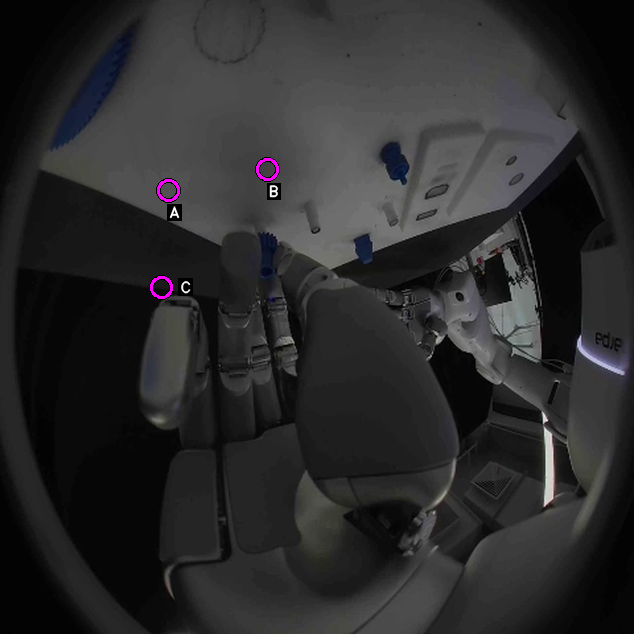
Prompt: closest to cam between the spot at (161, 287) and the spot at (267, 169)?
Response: the spot at (267, 169)

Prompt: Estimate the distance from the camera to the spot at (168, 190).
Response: approx. 6.8 centimetres

